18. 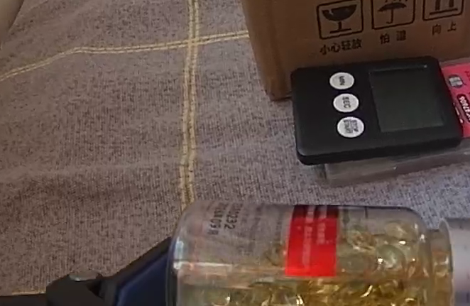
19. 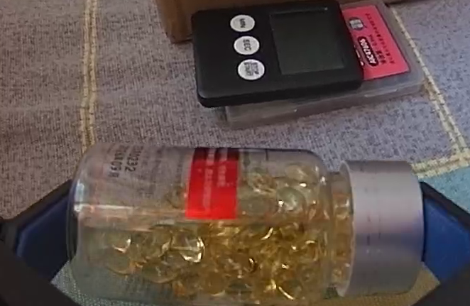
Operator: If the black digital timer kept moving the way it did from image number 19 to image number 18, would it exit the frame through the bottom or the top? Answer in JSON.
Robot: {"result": "the bottom"}
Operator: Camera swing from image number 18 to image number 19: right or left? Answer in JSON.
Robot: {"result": "right"}
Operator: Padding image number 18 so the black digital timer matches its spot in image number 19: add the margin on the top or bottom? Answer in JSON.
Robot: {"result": "bottom"}
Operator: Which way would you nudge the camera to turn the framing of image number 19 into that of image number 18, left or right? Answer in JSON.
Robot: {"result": "left"}
